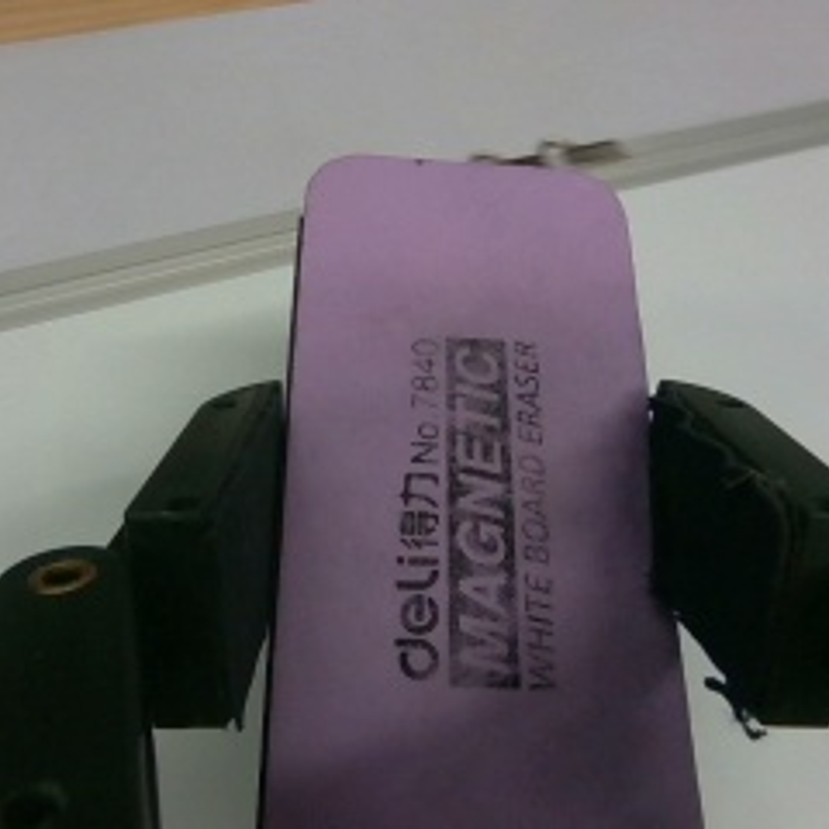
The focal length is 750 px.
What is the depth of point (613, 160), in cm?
22.5
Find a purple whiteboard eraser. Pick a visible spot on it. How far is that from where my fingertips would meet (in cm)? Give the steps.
Where the fingertips would meet: pixel (461, 464), depth ≈ 11.4 cm
Purple whiteboard eraser: pixel (481, 702), depth ≈ 7.8 cm
Ahead = object depth - fingertip depth = 7.8 - 11.4 = -3.6 cm
Right of the fingertips ≈ -0.1 cm
Down from the fingertips ≈ 2.3 cm
Distance = sqrt(ahead^2 + right^2 + down^2) = sqrt((-3.6)^2 + (-0.1)^2 + 2.3^2) = 4.3 cm
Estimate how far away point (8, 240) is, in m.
0.209
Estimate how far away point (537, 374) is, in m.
0.095
